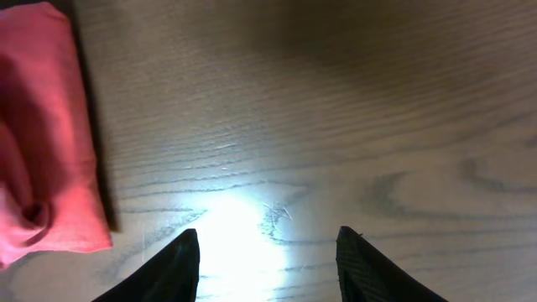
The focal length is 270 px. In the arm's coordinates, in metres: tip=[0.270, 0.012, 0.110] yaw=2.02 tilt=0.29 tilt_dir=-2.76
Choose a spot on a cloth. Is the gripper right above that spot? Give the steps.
Cloth: pixel (53, 221)
Spot straight below the gripper: (263, 172)
Gap right in the image ≈ -0.157 m
Gap up in the image ≈ -0.033 m
Image right, in the arm's axes = (cos(yaw), sin(yaw)) = (cos(2.02), sin(2.02)) = (-0.434, 0.901)
Image up, in the arm's axes = (-sin(yaw), cos(yaw)) = (-0.901, -0.434)
Move = gap right × image right + gap up × image up = -0.157 × (-0.434, 0.901) + (-0.033) × (-0.901, -0.434) = (0.098, -0.127) m
Target = tip + move = (0.270, 0.012) + (0.098, -0.127) = (0.368, -0.115) m
Distance to move = √(0.098² + (-0.127)²) = 0.160 m
Lined up (within 0.02 m)? 0.160 ≥ 0.02, so no
